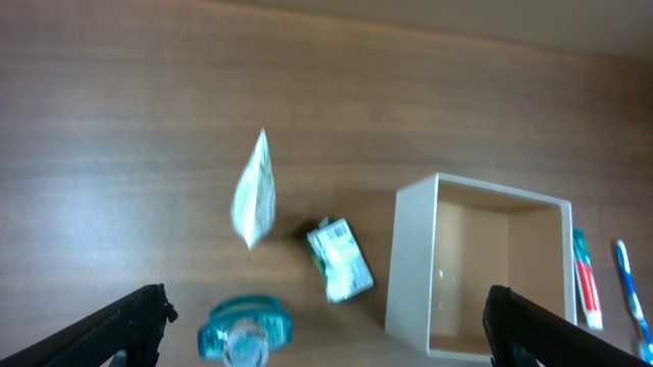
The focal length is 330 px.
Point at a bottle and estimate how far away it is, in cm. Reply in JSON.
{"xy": [246, 331], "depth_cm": 22.7}
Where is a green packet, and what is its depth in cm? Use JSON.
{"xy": [339, 259], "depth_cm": 39.4}
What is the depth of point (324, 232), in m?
0.397
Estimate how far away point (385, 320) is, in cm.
42.3
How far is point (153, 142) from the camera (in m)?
0.406
